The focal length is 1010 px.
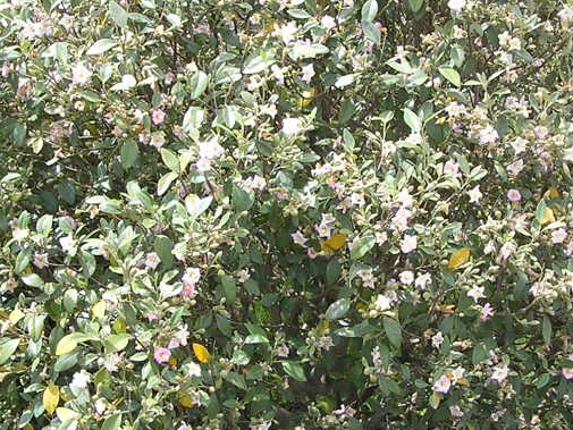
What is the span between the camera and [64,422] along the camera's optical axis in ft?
6.86

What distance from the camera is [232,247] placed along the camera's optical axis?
221 cm

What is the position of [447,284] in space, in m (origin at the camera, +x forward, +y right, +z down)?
(2.26, 0.36, 0.16)

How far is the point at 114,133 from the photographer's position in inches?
96.6

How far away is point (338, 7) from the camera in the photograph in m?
2.52

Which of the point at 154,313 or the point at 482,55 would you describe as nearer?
the point at 154,313

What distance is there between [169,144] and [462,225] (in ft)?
2.43

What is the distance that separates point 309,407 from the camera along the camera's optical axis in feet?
8.39

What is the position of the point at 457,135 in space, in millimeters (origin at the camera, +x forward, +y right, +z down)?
(2454, 417, -193)

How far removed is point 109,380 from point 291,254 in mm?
581

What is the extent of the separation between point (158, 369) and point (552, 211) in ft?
3.21

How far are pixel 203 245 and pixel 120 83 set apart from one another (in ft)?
1.53

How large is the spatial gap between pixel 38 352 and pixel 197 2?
3.21ft

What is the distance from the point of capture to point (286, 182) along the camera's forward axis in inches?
86.3

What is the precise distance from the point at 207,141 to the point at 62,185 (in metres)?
0.48

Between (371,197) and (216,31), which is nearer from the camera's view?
(371,197)

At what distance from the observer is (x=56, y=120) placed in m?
2.55

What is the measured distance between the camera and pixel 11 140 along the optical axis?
255 centimetres

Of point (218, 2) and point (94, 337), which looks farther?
point (218, 2)

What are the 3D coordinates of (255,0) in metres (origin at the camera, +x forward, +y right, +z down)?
(2.70, -0.08, -0.57)

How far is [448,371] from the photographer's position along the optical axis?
7.40 feet
